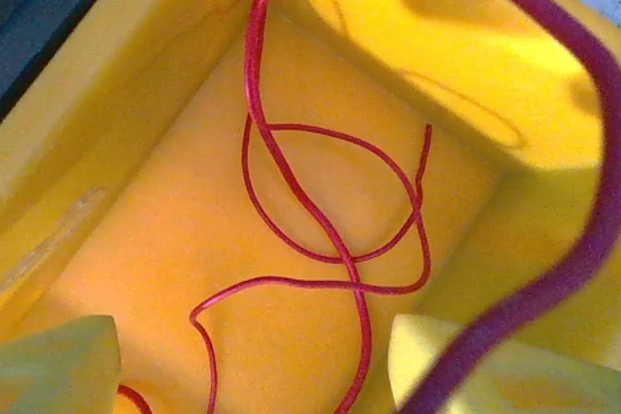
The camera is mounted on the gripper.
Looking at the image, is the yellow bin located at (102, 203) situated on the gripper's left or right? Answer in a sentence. In this image, the yellow bin sits on the gripper's left.
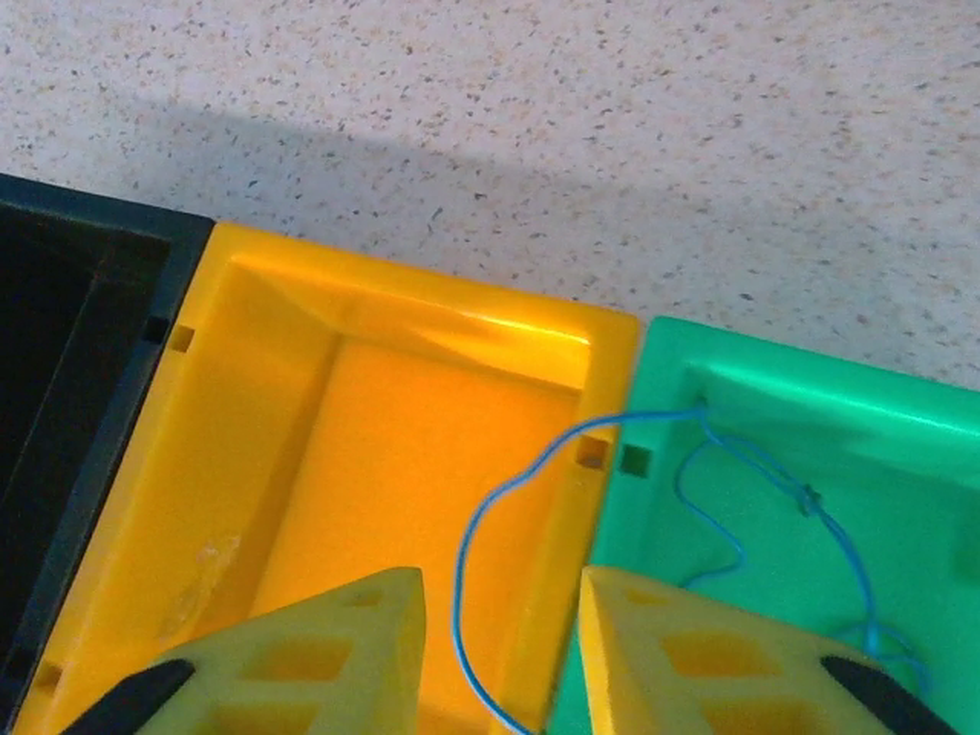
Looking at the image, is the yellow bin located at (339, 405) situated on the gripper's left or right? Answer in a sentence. In this image, the yellow bin sits on the gripper's left.
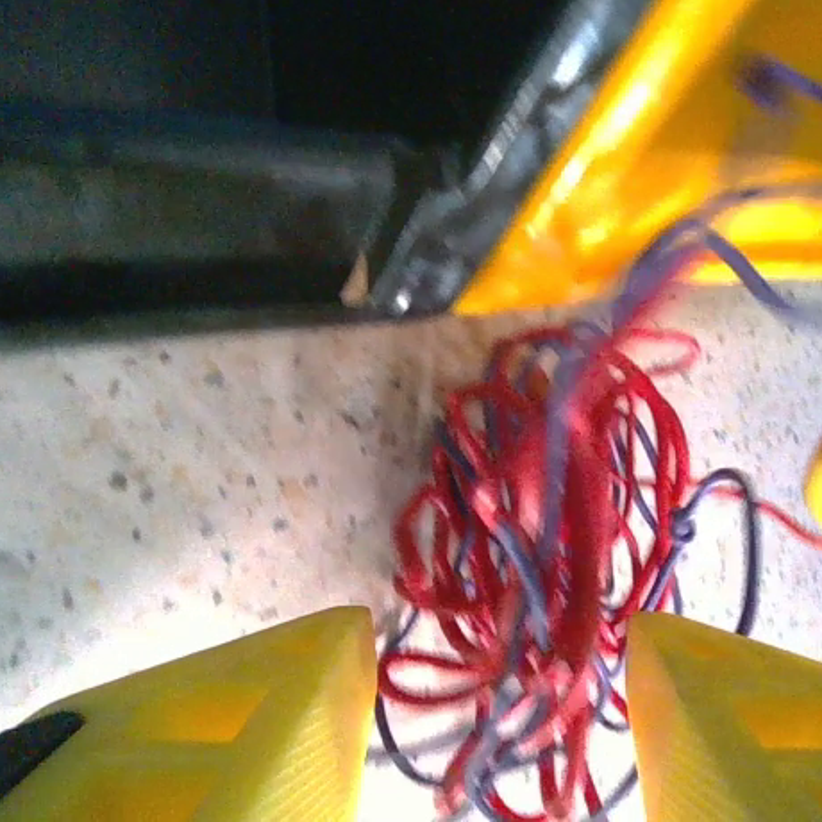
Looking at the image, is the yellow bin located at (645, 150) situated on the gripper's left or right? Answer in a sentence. In this image, the yellow bin sits on the gripper's right.
